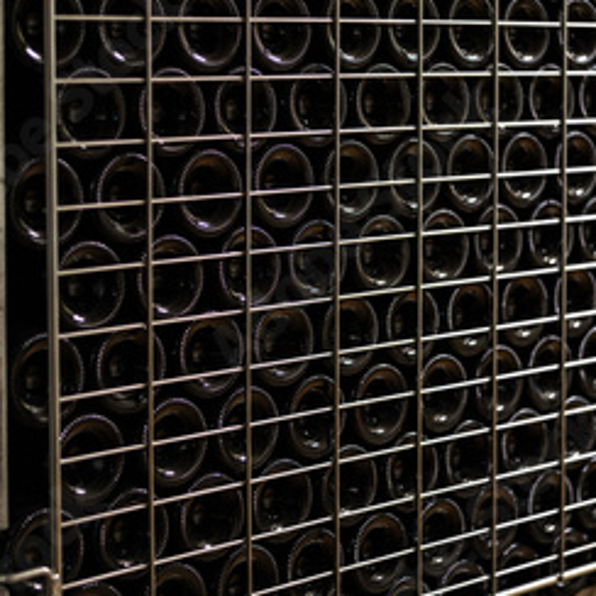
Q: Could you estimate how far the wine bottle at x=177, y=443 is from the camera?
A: Depth: 230 cm.
